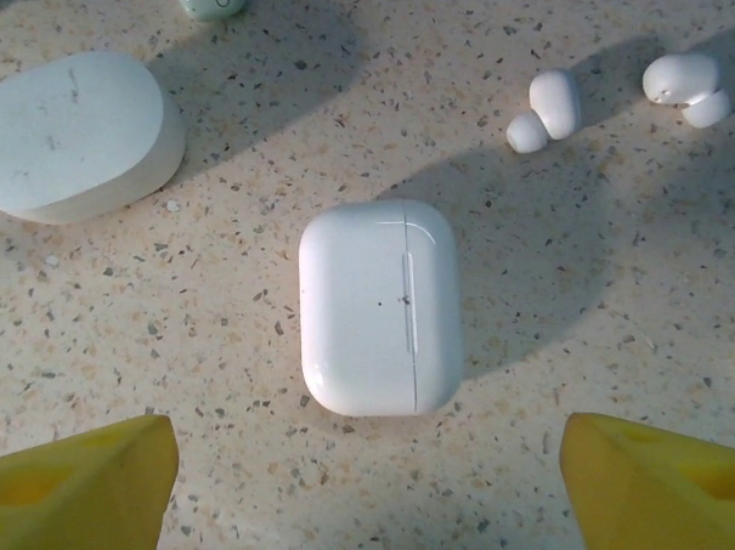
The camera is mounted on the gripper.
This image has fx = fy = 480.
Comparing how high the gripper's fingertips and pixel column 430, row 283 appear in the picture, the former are lower.
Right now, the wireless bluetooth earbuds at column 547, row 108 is 10.8 centimeters from the gripper tips.
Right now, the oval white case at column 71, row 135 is 11.0 centimeters from the gripper tips.
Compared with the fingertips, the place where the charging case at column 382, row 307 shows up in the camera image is higher.
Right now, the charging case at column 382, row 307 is 3.9 centimeters from the gripper tips.
